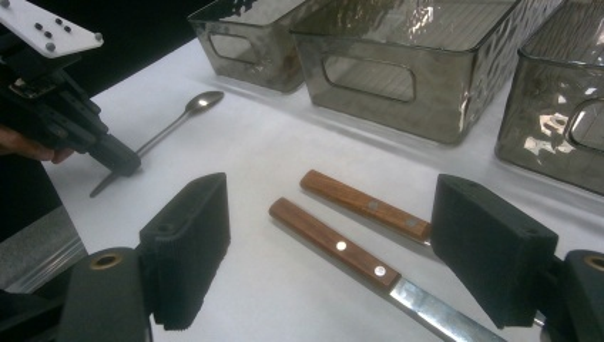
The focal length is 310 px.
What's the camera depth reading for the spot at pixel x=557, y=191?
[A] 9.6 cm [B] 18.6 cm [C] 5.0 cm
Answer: B
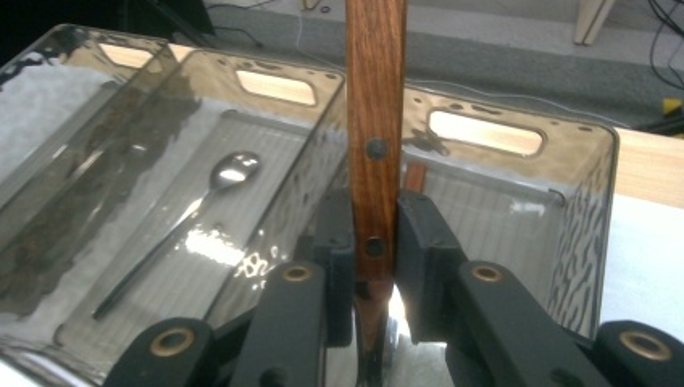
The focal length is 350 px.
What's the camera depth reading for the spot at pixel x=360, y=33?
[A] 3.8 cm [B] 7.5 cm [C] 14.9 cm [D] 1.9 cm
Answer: B
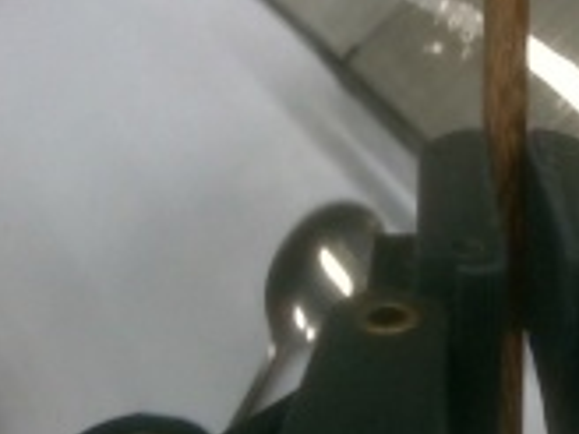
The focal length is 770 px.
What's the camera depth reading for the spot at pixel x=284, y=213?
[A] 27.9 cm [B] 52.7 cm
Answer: A
